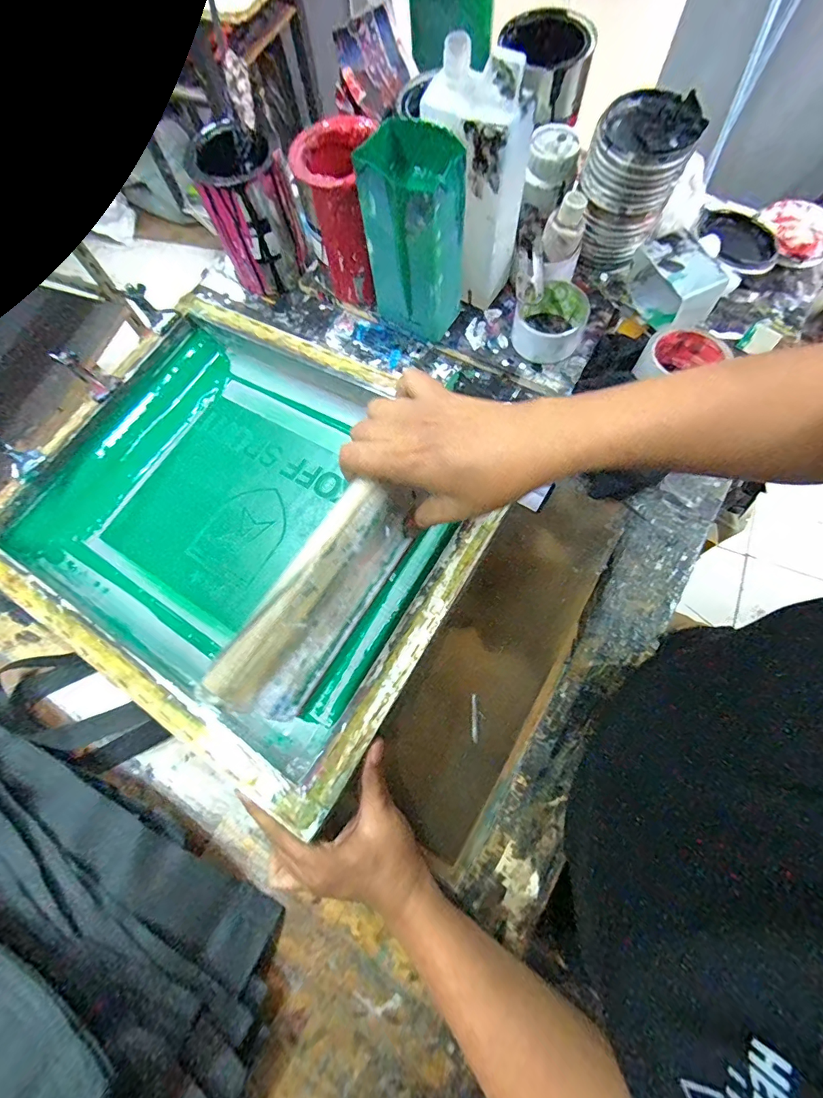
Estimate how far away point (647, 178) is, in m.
0.45
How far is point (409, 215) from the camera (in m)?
0.42
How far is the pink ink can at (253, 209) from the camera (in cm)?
54.3
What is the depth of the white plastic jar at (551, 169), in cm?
51.8
